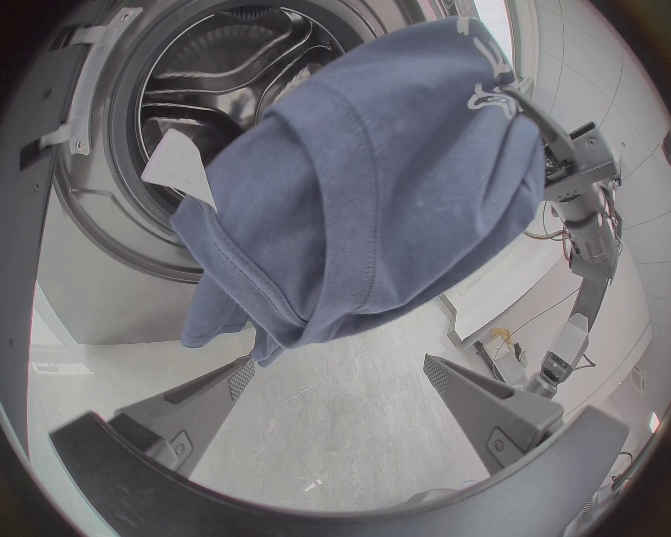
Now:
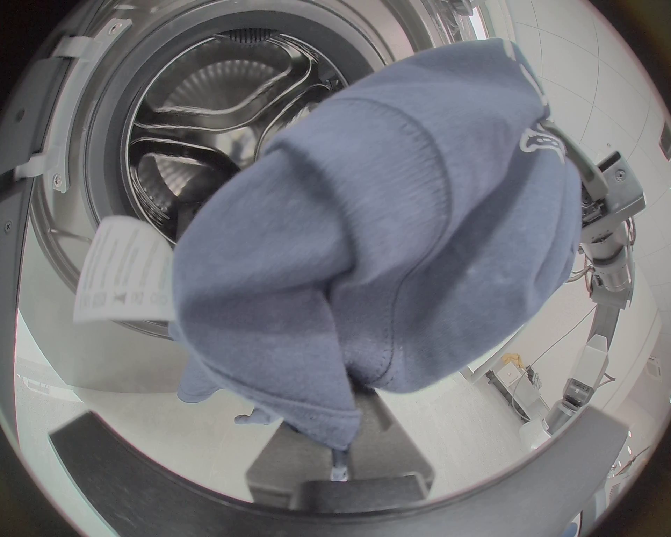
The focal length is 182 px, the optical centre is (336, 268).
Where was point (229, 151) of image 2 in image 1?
[229, 111]
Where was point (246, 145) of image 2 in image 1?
[246, 105]
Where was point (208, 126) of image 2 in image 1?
[208, 88]
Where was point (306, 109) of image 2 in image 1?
[306, 69]
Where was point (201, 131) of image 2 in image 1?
[202, 94]
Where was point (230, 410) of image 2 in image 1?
[231, 355]
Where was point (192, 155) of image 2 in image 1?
[192, 116]
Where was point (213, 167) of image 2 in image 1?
[214, 126]
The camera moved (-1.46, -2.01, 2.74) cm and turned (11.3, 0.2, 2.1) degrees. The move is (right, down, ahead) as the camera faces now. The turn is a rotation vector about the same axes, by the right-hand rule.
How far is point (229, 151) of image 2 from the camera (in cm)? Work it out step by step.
In image 1: (229, 111)
Lens distortion: too large to triangulate
Estimated depth ≈ 30.0 cm
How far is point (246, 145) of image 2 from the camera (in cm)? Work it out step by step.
In image 1: (246, 105)
Lens distortion: too large to triangulate
Estimated depth ≈ 30.9 cm
